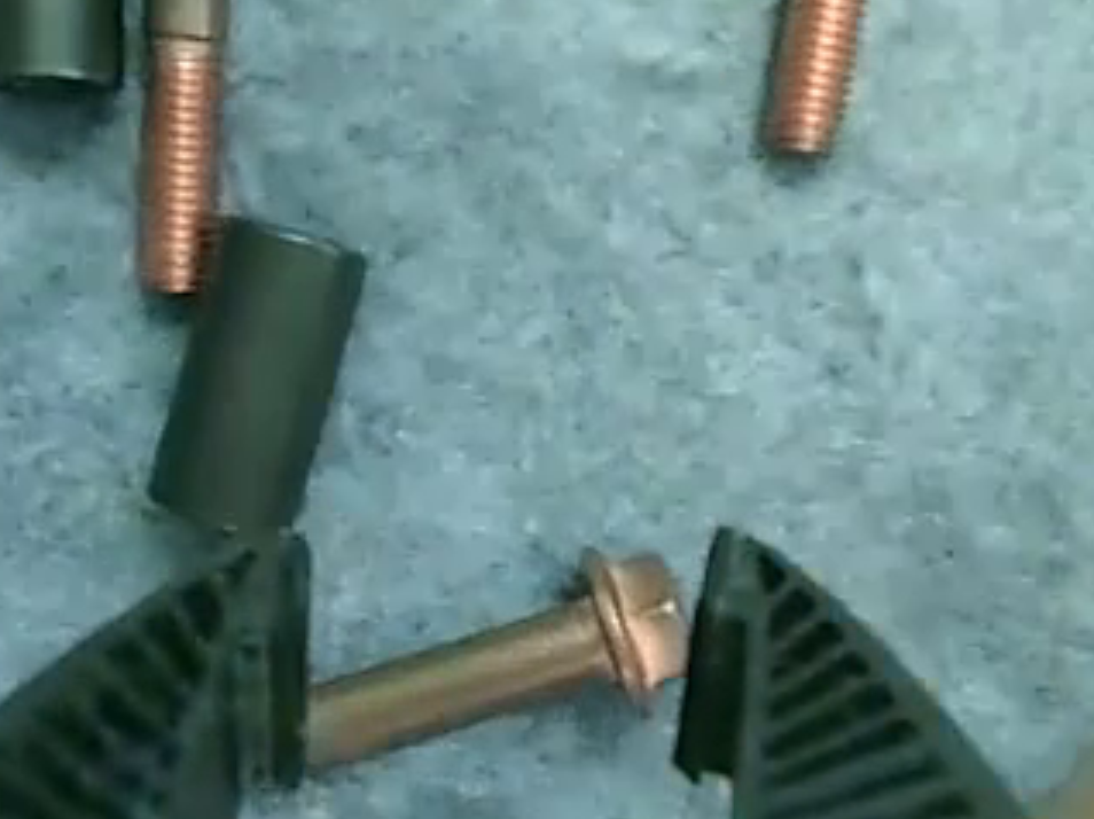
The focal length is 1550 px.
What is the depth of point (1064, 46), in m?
0.186
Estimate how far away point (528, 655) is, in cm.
17.7
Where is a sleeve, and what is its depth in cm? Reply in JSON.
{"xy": [256, 369], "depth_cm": 17.1}
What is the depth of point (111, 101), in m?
0.185
